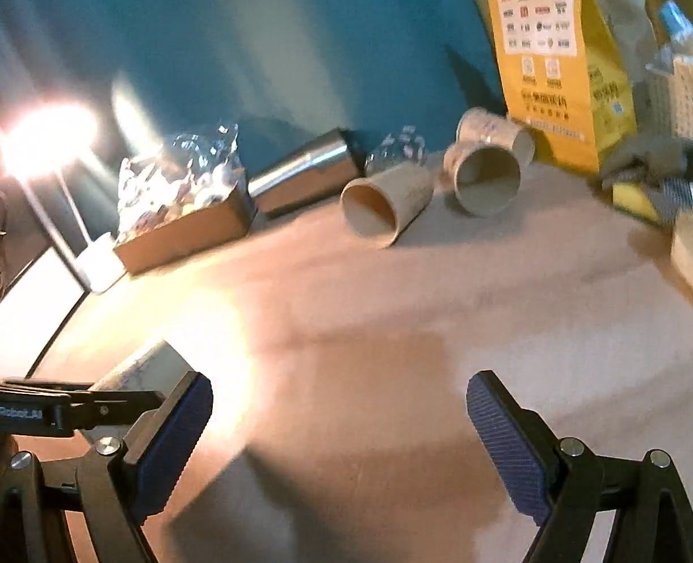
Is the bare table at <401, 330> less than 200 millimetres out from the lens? nope
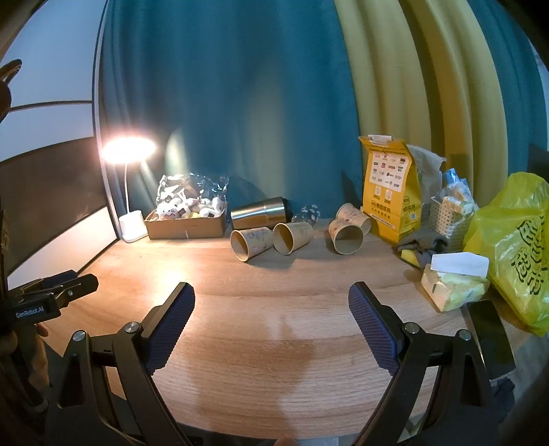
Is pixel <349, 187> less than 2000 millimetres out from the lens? yep
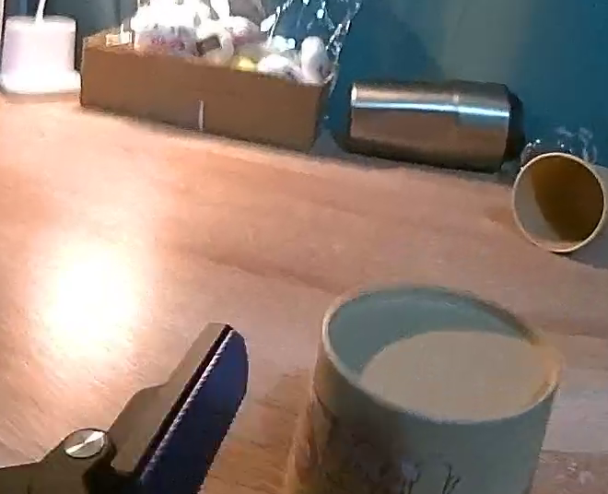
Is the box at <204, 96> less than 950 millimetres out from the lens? yep
